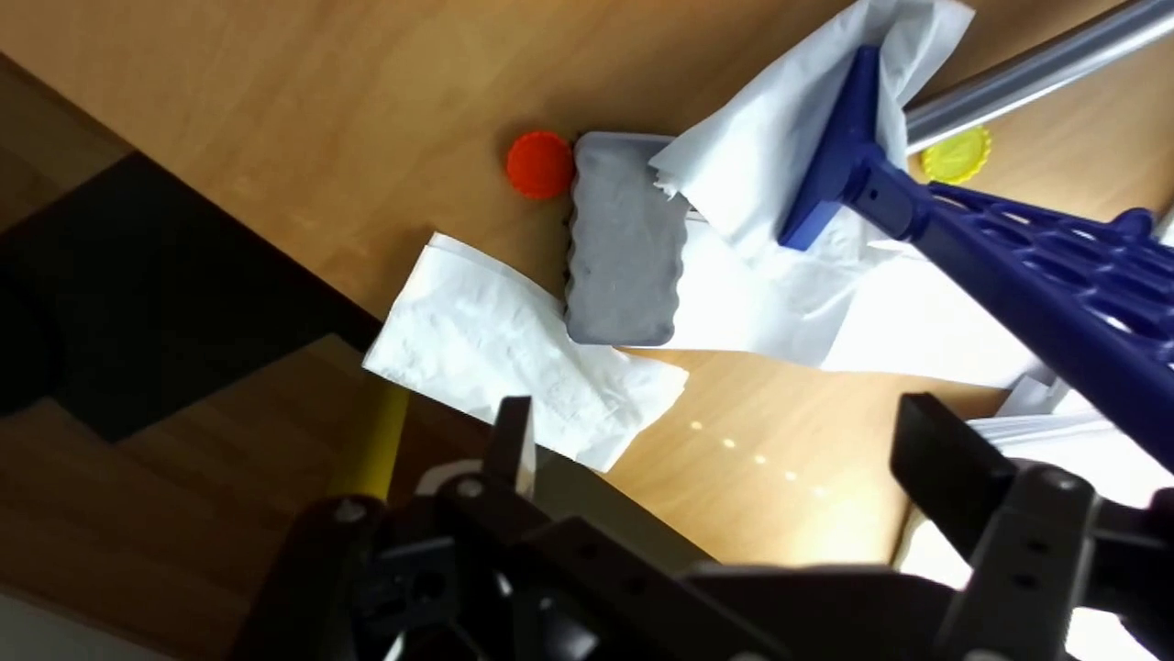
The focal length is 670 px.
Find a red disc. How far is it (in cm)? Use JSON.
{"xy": [539, 163], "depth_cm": 31.7}
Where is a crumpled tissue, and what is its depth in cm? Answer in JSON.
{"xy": [747, 156], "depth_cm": 31.3}
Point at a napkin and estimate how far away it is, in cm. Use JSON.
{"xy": [524, 339], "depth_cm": 37.0}
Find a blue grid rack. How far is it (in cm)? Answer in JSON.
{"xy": [1027, 284], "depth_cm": 20.9}
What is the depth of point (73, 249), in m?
1.082
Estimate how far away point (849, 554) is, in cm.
49.9
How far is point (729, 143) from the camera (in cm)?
29.7
